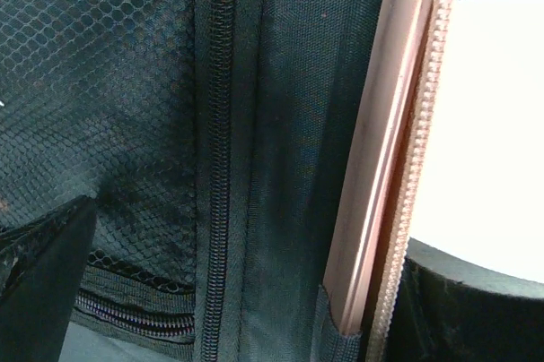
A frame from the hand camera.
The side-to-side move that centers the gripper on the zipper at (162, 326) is 1.7 cm to the left.
